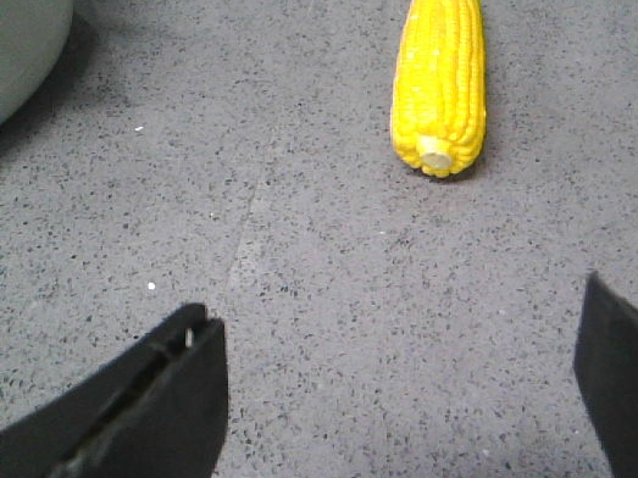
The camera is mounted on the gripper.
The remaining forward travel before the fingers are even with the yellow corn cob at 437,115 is 20 cm.
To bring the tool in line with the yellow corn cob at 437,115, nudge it right.
